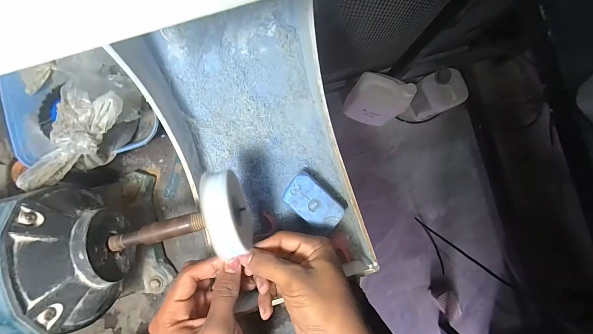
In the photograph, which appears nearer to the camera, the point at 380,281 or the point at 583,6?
the point at 583,6

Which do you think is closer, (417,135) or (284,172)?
(284,172)

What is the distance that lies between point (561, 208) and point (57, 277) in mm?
1117

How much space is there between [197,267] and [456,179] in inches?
45.08

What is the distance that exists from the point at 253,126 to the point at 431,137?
0.982m

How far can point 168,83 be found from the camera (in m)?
0.341

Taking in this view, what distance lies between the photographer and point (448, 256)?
1156 mm

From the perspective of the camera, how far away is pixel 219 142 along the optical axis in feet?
1.261

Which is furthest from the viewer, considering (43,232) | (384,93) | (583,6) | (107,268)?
(384,93)

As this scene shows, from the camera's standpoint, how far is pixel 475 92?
107.1cm

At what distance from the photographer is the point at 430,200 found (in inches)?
44.59

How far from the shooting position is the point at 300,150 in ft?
1.268

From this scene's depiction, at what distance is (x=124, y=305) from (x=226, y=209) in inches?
11.33

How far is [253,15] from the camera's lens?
0.322 metres

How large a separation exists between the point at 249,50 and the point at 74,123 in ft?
0.669

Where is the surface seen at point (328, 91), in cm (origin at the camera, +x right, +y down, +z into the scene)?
(13.4, -31.1, 112.2)

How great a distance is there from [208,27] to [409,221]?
3.482 feet

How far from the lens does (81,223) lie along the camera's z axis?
9.44 inches

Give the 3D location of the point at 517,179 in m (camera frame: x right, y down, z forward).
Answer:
(0.819, 0.047, 1.006)

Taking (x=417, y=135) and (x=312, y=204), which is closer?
(x=312, y=204)

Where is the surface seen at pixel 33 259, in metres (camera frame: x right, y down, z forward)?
(-0.202, 0.071, 0.210)

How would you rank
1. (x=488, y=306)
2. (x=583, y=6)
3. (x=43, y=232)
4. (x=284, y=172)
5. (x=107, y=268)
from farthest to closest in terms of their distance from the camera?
1. (x=488, y=306)
2. (x=583, y=6)
3. (x=284, y=172)
4. (x=107, y=268)
5. (x=43, y=232)

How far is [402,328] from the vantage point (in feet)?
3.678
